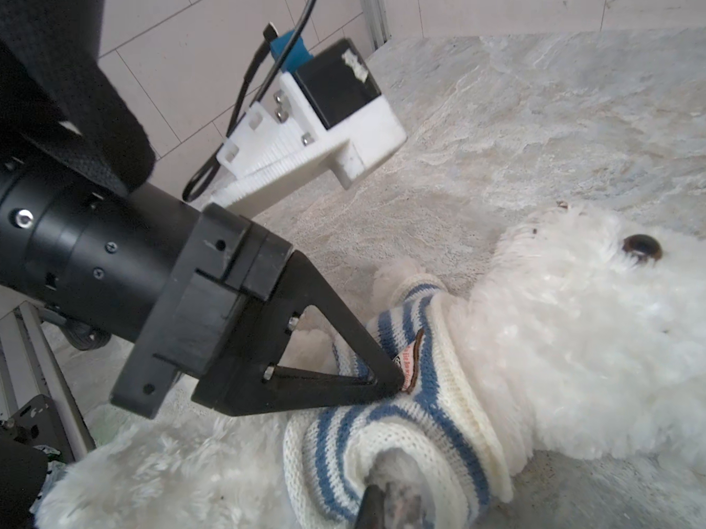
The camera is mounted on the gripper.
- Depth check: is the sleeve at (409, 442) in front of the point at (0, 308) from the camera's point of view?
- Yep
- How far away from the viewer does the point at (514, 313) sit? A rough figure will do.
- 15 cm
- Order the point at (608, 188) and the teddy bear at (601, 355) by distance to the camera: which is closest?
- The teddy bear at (601, 355)
- Camera-to-point at (520, 328) range? A rough figure will do.
- 15 cm
